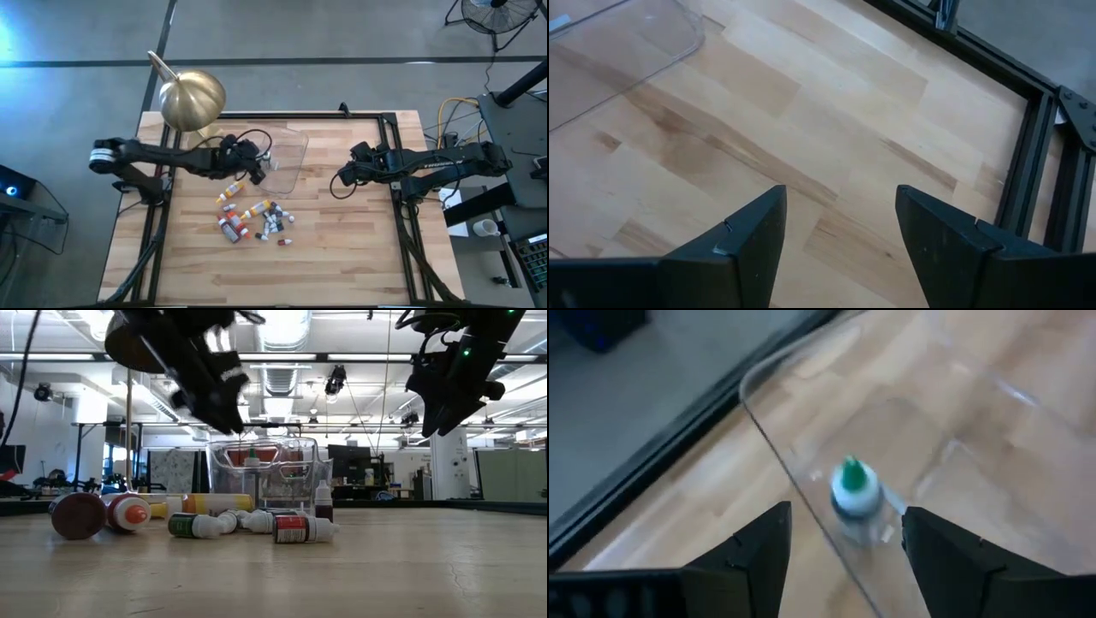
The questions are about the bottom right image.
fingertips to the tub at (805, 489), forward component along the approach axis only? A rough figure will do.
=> 16 centimeters
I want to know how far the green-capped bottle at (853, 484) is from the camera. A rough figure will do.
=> 16 centimeters
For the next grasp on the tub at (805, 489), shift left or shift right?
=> left
